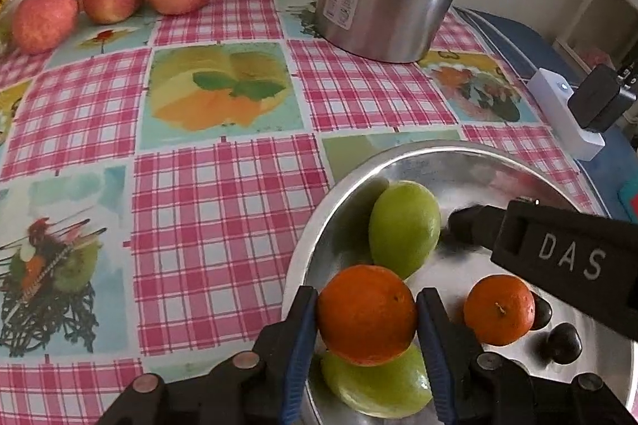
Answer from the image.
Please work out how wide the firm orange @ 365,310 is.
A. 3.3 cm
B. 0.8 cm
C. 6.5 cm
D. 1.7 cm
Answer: A. 3.3 cm
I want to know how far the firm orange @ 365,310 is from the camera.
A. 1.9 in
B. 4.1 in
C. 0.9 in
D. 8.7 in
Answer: B. 4.1 in
